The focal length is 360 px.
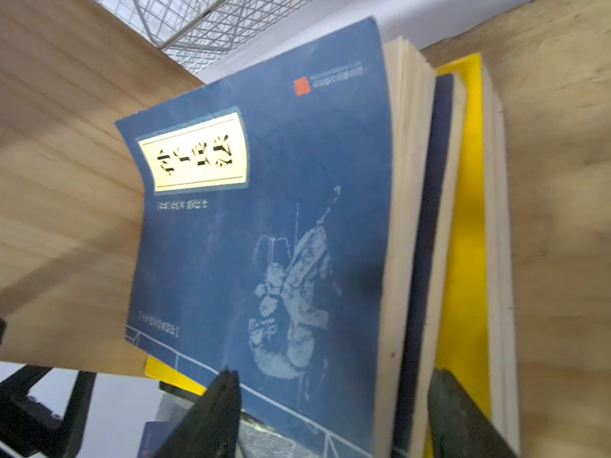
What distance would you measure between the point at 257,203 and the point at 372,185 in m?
0.061

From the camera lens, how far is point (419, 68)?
0.389ft

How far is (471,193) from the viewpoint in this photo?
121mm

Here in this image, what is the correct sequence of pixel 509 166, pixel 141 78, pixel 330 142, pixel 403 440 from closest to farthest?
pixel 403 440, pixel 330 142, pixel 509 166, pixel 141 78

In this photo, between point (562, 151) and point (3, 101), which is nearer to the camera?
point (562, 151)

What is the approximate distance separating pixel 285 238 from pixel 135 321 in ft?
0.441

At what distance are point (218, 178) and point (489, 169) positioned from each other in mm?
125

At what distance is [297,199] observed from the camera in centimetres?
13.8

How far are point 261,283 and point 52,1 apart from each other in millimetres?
214

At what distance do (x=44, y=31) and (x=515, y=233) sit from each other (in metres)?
0.274

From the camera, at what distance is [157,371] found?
23.3 centimetres

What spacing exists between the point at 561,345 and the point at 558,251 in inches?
1.19

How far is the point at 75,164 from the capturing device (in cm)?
22.3

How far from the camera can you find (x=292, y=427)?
0.394 feet

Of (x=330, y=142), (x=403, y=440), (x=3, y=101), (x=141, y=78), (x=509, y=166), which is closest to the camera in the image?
(x=403, y=440)

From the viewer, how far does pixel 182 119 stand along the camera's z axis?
187 millimetres

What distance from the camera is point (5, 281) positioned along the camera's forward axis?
198 mm

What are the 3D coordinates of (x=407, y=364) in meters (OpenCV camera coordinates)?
(0.031, 0.038, 0.110)

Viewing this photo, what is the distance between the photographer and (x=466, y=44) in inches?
7.19

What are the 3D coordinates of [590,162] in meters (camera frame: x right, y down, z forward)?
(0.108, -0.023, 0.125)

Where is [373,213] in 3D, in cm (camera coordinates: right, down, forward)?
(2.2, -0.5, 11.2)

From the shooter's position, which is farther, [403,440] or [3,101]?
[3,101]

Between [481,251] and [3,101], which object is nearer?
[481,251]
